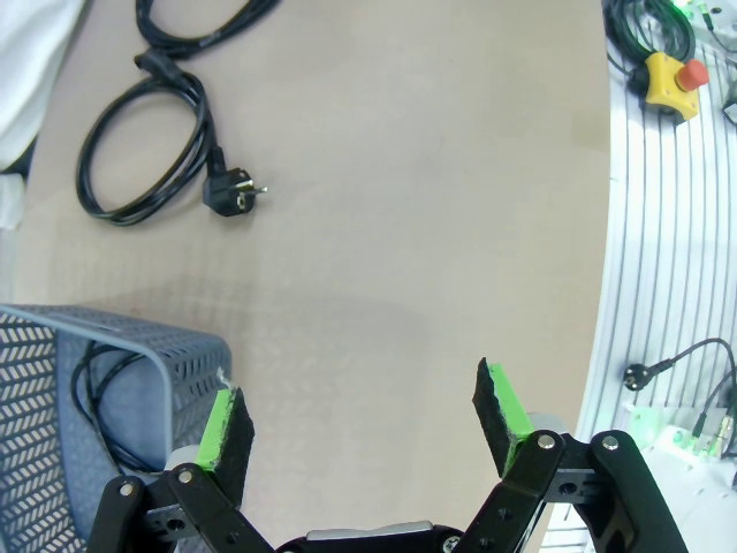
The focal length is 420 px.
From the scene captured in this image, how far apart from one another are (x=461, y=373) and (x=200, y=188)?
272mm

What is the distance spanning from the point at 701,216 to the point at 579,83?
323 mm

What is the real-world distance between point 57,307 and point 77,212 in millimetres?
100

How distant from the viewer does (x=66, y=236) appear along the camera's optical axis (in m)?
0.346

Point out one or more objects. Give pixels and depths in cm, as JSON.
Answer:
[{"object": "chunky plug", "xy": [228, 194], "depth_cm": 30.9}, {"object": "yellow emergency stop box", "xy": [670, 78], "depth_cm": 40.6}]

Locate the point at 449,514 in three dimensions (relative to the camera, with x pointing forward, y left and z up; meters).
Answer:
(0.332, -0.072, -0.208)

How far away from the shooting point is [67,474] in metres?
0.342

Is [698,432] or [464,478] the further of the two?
[698,432]

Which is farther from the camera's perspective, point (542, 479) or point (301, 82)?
point (301, 82)

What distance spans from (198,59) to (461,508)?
1.589 feet

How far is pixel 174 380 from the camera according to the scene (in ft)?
0.730

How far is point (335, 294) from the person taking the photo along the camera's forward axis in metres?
0.335

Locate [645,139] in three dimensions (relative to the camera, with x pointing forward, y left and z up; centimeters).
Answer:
(46.4, -38.0, 19.6)

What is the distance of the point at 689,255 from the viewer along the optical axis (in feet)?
1.514

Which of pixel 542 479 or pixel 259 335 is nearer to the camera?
pixel 542 479

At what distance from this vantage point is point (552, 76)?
1.075 feet

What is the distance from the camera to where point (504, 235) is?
330 mm

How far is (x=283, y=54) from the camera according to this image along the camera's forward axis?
0.336 m
